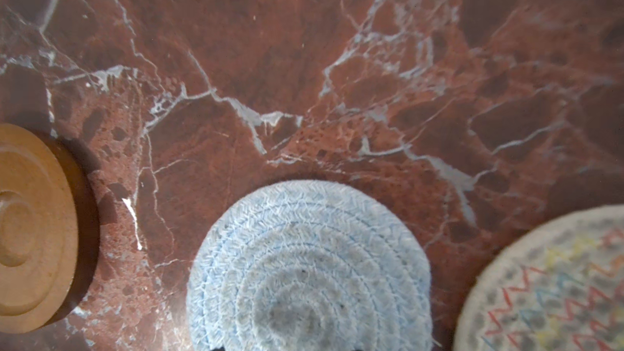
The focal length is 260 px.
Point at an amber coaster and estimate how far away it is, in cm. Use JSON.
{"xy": [17, 213], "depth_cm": 14.7}
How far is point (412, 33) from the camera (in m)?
0.101
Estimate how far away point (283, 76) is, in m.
0.114
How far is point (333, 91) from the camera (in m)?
0.109
